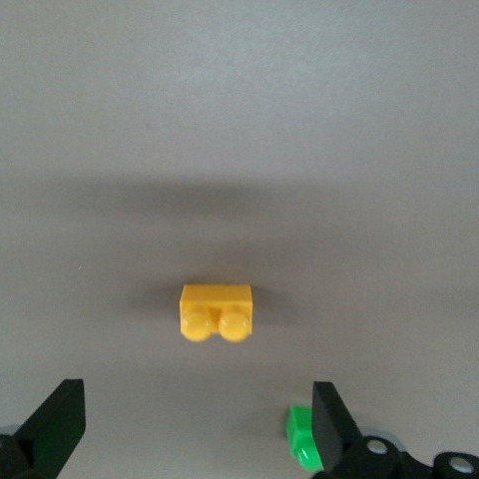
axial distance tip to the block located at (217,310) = 0.163 m.
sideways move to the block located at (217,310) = Right by 0.004 m.
